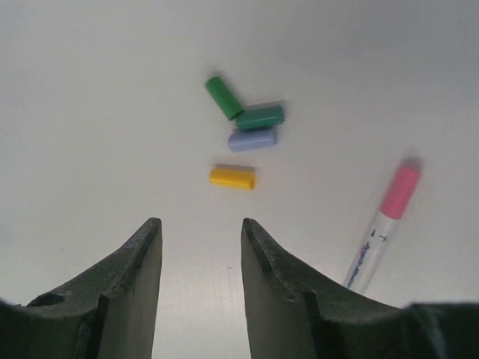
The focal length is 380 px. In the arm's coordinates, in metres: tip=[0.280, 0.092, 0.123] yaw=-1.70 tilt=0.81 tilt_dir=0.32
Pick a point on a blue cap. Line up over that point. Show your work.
Blue cap: at (253, 140)
Where the gripper would land: (274, 179)
Gap right in the image ~ -0.013 m
Gap up in the image ~ 0.027 m
Image right, in the arm's axes = (cos(yaw), sin(yaw)) = (cos(-1.70), sin(-1.70)) = (-0.129, -0.992)
Image up, in the arm's axes = (-sin(yaw), cos(yaw)) = (0.992, -0.129)
Move = gap right * image right + gap up * image up = -0.013 * (-0.129, -0.992) + 0.027 * (0.992, -0.129) = (0.028, 0.009) m
Goal = tip + move = (0.280, 0.092) + (0.028, 0.009) = (0.308, 0.101) m
Length of the move = sqrt(0.028**2 + 0.009**2) = 0.029 m
Lined up to begin with (within 0.02 m)? 0.029 >= 0.02, so no
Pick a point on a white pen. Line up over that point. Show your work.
White pen: at (373, 246)
Where the gripper would land: (274, 179)
Gap right in the image ~ 0.064 m
Gap up in the image ~ -0.035 m
Image right, in the arm's axes = (cos(yaw), sin(yaw)) = (cos(-1.70), sin(-1.70)) = (-0.129, -0.992)
Image up, in the arm's axes = (-sin(yaw), cos(yaw)) = (0.992, -0.129)
Move = gap right * image right + gap up * image up = 0.064 * (-0.129, -0.992) + (-0.035) * (0.992, -0.129) = (-0.043, -0.059) m
Goal = tip + move = (0.280, 0.092) + (-0.043, -0.059) = (0.237, 0.033) m
Length of the move = sqrt((-0.043)**2 + (-0.059)**2) = 0.073 m
Lined up to begin with (within 0.02 m)? 0.073 >= 0.02, so no
